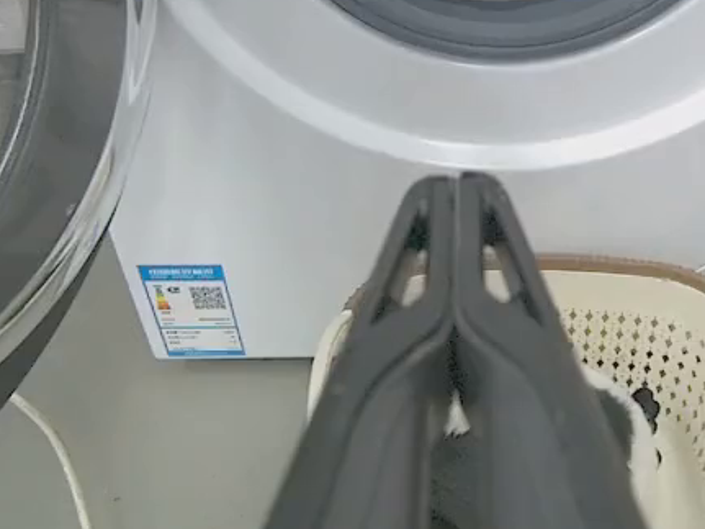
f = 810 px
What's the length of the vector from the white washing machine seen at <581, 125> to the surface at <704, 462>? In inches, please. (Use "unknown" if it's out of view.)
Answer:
10.9
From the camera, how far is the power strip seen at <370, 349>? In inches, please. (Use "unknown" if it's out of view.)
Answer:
unknown
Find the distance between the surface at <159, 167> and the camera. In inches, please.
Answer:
23.6
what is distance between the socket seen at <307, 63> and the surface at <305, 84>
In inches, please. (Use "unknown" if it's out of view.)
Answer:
unknown
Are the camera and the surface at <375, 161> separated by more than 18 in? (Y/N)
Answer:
Y.
